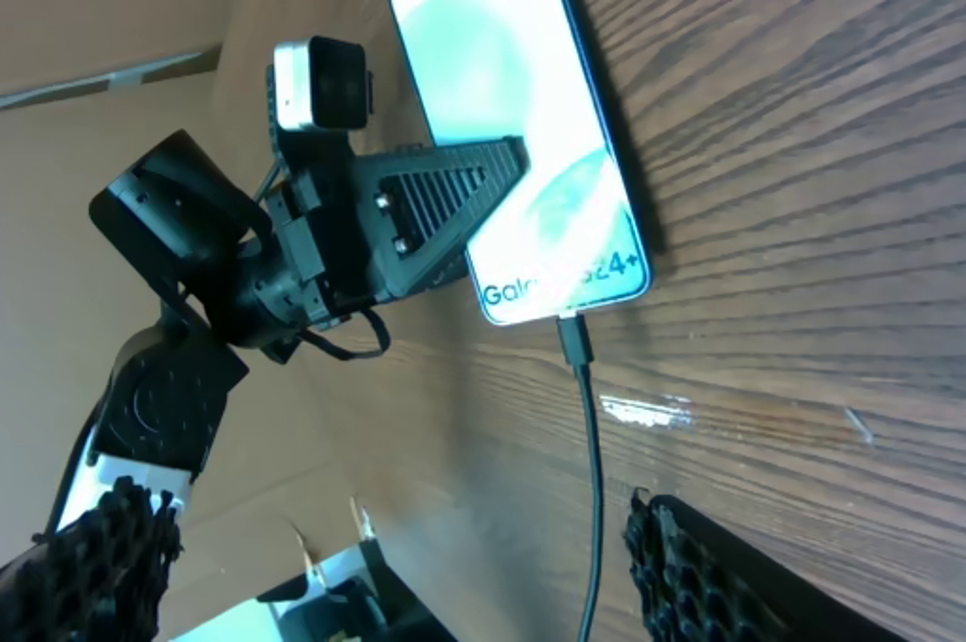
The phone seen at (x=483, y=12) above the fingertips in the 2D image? yes
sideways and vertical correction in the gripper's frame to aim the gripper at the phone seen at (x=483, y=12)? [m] right 0.028; up 0.075
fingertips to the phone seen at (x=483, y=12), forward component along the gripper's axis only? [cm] 21.4
